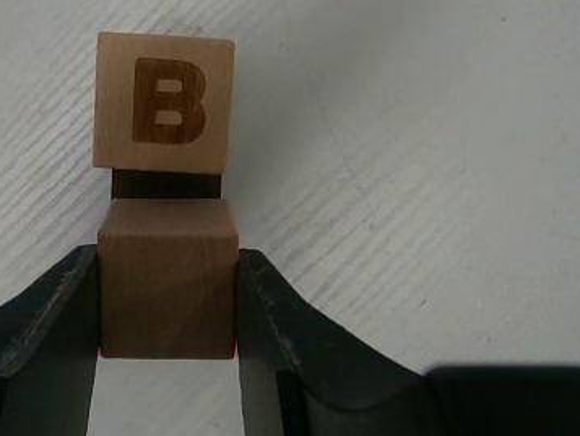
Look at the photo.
Of the spot at pixel (267, 173) and the spot at pixel (218, 331), the camera is closer to the spot at pixel (218, 331).
Going straight from the spot at pixel (49, 163) to the spot at pixel (351, 363) covers 14 centimeters.
Along the camera's viewing axis, the spot at pixel (83, 80) is 19 centimeters out.
Of the spot at pixel (49, 163) and the spot at pixel (351, 363), the more remote from the camera is the spot at pixel (49, 163).
Between the spot at pixel (567, 329) and the spot at pixel (143, 316), the one that lies farther from the camera is the spot at pixel (567, 329).
The straight-line distance between the spot at pixel (143, 316) and the spot at pixel (83, 80) is 9 centimeters.
